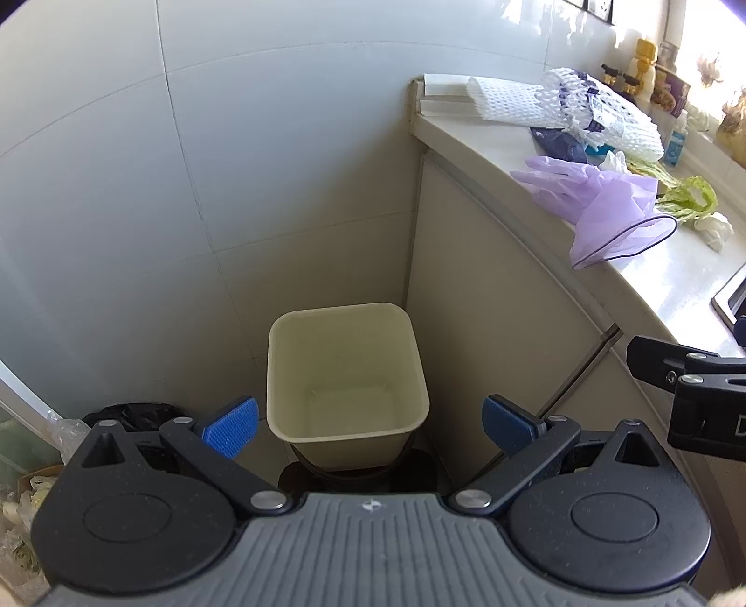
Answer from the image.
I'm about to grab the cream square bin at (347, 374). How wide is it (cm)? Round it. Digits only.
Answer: 22
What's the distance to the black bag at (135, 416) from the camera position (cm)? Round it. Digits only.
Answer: 66
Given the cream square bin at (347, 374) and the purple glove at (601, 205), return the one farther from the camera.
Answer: cream square bin
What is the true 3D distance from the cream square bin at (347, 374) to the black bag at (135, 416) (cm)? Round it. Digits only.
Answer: 52
